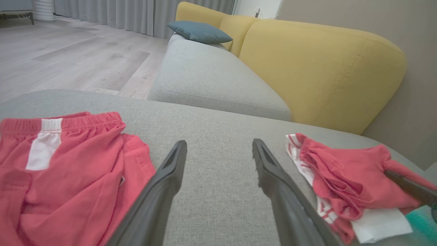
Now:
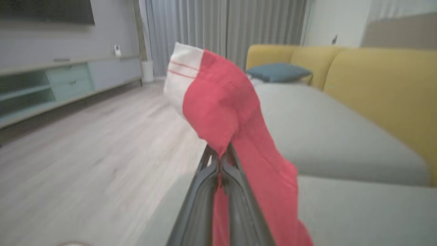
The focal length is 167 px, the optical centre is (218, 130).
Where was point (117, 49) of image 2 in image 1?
out of view
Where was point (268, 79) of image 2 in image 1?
[189, 36]
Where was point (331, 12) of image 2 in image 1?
out of view
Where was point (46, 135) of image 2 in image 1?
out of view
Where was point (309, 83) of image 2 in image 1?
[229, 49]
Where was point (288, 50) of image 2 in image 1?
[216, 16]
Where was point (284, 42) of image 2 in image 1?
[216, 9]
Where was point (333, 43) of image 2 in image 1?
[255, 16]
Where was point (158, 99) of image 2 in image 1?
[54, 42]
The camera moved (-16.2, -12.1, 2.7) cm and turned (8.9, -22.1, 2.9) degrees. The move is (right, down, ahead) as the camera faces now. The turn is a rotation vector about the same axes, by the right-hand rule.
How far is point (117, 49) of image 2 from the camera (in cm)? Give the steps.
Match in image 1: out of view, so can't triangulate
Depth ≈ 253.4 cm
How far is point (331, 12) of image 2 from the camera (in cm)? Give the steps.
Match in image 1: out of view, so can't triangulate
Depth ≈ 194.4 cm
